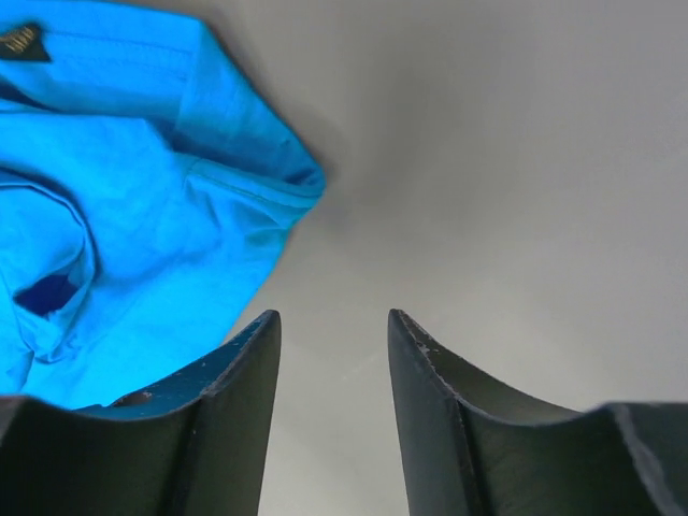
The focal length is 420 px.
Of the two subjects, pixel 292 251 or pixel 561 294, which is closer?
pixel 561 294

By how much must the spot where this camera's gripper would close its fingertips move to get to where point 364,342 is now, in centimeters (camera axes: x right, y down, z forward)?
(1.4, 1.9, 5.4)

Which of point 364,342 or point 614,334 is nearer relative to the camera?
point 614,334

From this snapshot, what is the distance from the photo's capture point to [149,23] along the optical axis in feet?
0.492

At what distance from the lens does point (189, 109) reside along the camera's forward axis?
0.157 meters

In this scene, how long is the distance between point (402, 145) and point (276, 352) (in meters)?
0.089

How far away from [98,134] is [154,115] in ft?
0.088

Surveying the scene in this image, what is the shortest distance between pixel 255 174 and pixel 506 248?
0.330 feet

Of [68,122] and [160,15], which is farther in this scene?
[68,122]

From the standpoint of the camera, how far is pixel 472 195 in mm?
159

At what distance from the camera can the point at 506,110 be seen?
5.67 inches

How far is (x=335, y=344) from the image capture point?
209mm

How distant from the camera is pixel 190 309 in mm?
201

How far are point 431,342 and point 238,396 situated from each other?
52 millimetres

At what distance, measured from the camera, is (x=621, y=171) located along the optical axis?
0.462 feet

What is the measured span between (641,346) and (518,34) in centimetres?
12.6

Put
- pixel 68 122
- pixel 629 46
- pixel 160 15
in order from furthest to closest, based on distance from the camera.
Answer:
pixel 68 122
pixel 160 15
pixel 629 46

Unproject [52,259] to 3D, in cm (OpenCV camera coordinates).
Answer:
(-15.2, -0.1, 21.7)

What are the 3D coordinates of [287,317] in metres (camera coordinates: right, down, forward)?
(-0.028, 0.028, 0.212)

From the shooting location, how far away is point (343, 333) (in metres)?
0.205

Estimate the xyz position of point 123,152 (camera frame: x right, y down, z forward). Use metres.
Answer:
(-0.093, -0.046, 0.176)

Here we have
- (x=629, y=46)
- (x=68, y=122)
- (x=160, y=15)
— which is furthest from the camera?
(x=68, y=122)

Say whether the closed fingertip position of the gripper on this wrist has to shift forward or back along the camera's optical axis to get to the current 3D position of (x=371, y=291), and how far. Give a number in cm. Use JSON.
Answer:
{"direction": "forward", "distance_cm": 4.1}

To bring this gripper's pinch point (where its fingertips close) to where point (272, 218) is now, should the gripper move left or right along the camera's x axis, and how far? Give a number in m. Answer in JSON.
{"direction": "left", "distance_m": 0.024}

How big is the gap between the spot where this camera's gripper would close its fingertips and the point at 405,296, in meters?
0.048

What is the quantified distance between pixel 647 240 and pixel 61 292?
10.19 inches

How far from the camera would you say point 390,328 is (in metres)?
0.143
